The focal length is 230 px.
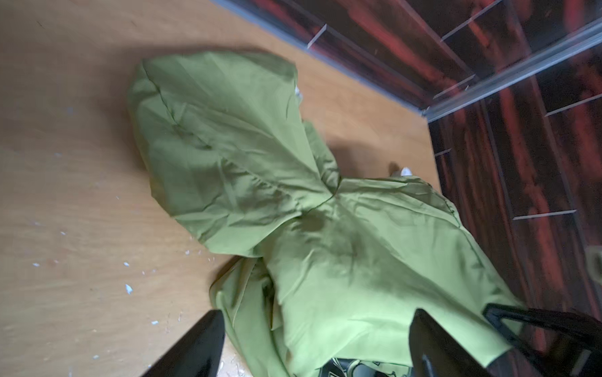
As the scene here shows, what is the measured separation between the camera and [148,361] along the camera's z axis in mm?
212

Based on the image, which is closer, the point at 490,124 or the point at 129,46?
the point at 129,46

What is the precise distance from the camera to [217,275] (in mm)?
262

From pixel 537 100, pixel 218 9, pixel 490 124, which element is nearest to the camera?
pixel 218 9

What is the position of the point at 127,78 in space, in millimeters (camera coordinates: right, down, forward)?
(-185, -110, 258)

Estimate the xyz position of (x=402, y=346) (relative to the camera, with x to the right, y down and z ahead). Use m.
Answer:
(0.093, 0.135, 0.197)

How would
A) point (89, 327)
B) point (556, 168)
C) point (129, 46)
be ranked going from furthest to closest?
point (556, 168)
point (129, 46)
point (89, 327)

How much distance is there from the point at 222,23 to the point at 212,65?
103 millimetres

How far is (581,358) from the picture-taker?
182 millimetres

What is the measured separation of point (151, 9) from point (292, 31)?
23.6 cm

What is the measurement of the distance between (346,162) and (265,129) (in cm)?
19.3

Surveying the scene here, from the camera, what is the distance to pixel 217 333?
3.61 inches

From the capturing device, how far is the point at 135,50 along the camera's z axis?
0.881ft

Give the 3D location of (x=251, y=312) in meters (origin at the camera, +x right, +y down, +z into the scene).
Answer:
(-0.049, 0.119, 0.233)

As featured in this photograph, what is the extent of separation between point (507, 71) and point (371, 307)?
0.742 meters

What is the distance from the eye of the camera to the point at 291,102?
0.343 m

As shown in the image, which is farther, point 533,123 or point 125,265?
point 533,123

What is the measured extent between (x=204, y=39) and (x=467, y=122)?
735 millimetres

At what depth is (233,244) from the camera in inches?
7.75

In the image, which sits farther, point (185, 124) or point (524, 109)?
point (524, 109)

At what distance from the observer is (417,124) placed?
2.212 ft

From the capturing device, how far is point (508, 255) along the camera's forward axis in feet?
1.881

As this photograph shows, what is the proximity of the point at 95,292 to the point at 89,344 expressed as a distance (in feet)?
0.125
